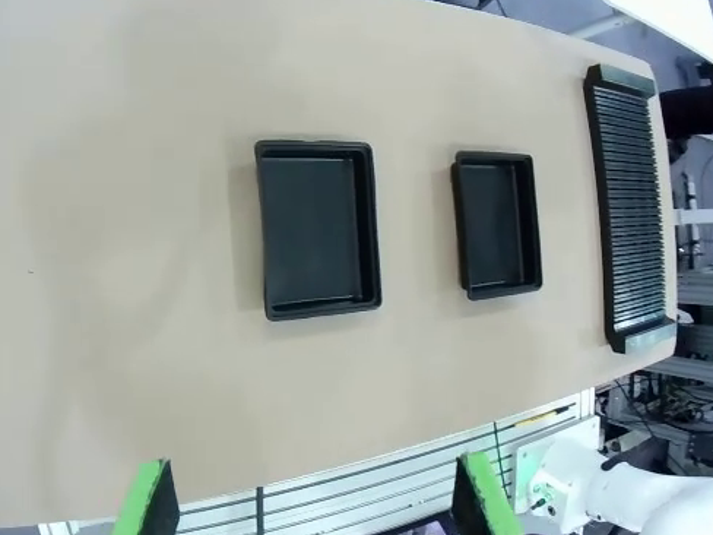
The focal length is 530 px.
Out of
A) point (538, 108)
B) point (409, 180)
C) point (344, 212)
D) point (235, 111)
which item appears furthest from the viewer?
point (538, 108)

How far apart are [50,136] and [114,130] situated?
69 mm

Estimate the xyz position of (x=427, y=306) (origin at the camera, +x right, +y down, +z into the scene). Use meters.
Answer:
(0.091, 0.049, 0.667)

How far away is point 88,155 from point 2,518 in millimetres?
408

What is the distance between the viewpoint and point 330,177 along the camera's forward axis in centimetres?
60.1

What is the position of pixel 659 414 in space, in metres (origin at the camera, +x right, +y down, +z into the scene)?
(1.333, 0.608, 1.969)

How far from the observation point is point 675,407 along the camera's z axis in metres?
2.000

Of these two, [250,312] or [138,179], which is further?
[250,312]

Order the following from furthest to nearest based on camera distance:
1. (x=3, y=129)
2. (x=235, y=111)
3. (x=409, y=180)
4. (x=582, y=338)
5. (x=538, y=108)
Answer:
(x=582, y=338), (x=538, y=108), (x=409, y=180), (x=235, y=111), (x=3, y=129)

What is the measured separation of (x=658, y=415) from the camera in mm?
1962

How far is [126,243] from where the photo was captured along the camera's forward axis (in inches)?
19.73

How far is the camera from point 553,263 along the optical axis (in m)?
0.769

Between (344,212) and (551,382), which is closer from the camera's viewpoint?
(344,212)

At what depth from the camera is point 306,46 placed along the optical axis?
58.4cm

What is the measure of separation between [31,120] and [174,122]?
0.504 feet

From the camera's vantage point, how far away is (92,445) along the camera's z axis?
48.5 cm

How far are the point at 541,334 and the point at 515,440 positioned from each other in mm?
277

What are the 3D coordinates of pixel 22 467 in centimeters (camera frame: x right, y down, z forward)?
(-35.2, 20.8, 44.9)

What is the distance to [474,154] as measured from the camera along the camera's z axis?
2.168 feet

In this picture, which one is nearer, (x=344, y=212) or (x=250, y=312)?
(x=250, y=312)

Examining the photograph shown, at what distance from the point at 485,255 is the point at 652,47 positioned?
2.654 m

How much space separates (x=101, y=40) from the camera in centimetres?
47.9

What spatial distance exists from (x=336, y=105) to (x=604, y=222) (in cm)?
49.5
